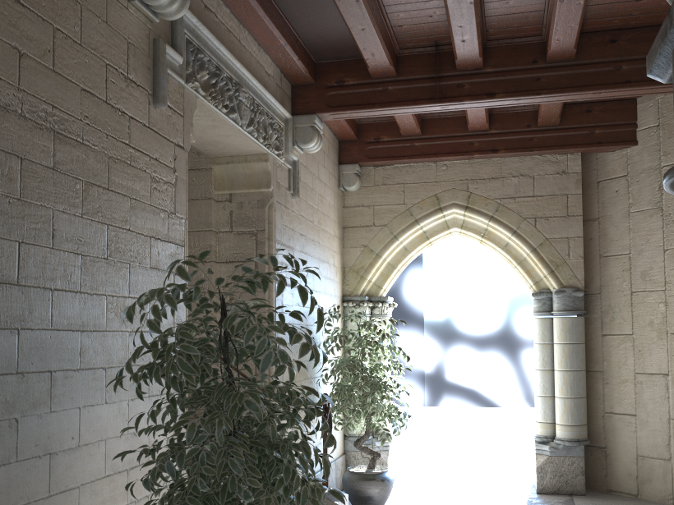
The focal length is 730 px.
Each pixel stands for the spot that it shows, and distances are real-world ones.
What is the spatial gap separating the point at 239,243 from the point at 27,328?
2559mm

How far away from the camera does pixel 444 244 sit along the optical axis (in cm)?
843

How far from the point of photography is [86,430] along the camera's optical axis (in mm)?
2577

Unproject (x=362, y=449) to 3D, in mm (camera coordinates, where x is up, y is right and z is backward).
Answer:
(-1542, 203, -5600)

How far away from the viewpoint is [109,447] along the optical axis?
8.91 ft

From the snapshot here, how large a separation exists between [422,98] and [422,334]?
12.7ft

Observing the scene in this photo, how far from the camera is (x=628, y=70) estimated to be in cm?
480

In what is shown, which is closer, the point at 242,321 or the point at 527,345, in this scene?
the point at 242,321

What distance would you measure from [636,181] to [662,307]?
109 cm

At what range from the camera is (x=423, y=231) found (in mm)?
6739

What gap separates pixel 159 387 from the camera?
10.3 ft

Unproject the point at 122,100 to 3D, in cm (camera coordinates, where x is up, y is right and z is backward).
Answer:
(60, -86, -296)

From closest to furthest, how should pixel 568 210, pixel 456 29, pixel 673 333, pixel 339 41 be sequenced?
pixel 456 29
pixel 339 41
pixel 673 333
pixel 568 210

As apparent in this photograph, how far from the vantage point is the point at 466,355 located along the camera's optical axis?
822 centimetres

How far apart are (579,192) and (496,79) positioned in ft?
5.95

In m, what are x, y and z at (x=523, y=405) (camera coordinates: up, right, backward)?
(-1.70, 2.09, -8.00)

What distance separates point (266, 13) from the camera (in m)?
4.24

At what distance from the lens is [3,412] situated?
2163 mm

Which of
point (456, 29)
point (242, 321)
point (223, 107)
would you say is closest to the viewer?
point (242, 321)

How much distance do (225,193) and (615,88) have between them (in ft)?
8.60

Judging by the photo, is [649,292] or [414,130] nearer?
[649,292]

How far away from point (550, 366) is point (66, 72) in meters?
4.96
